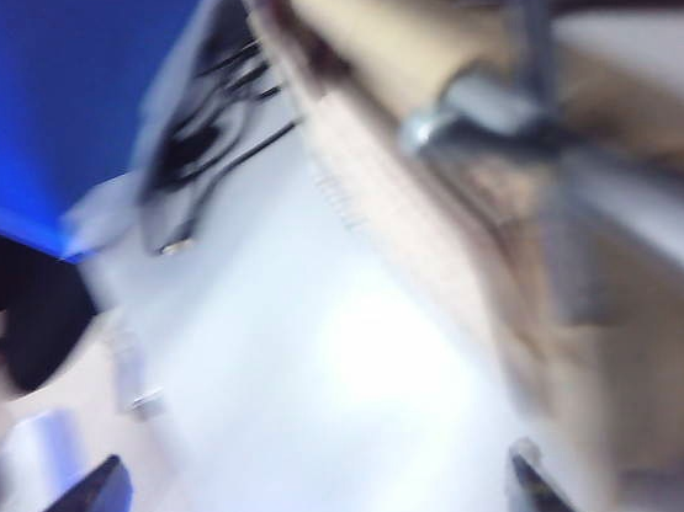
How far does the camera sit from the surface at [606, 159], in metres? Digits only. 0.075
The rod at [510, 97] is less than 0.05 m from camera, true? nope
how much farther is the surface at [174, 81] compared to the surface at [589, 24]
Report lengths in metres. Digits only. 0.248
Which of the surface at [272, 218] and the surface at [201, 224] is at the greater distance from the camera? surface at [201, 224]
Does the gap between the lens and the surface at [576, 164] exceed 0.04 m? yep
